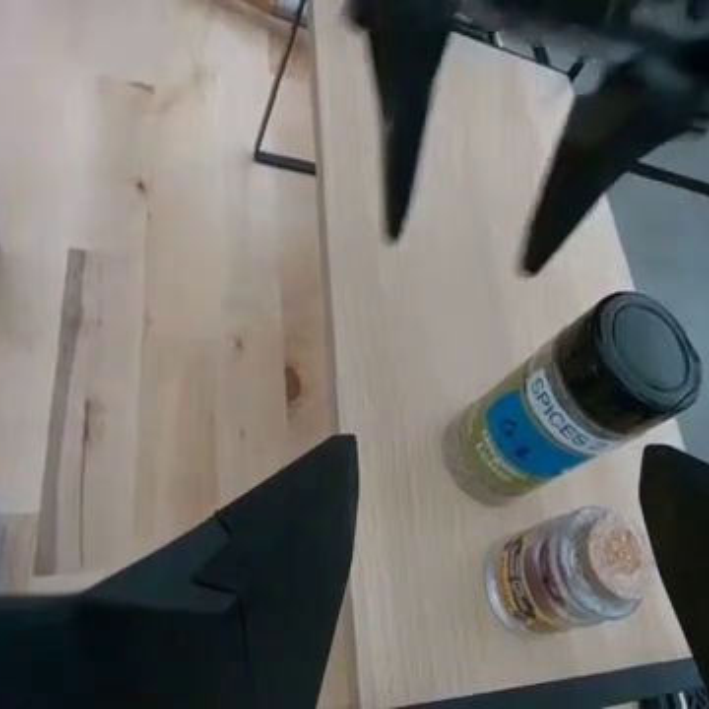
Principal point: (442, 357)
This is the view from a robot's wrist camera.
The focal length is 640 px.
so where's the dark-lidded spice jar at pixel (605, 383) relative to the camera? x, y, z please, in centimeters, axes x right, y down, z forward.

(5.0, 0.7, 19.5)

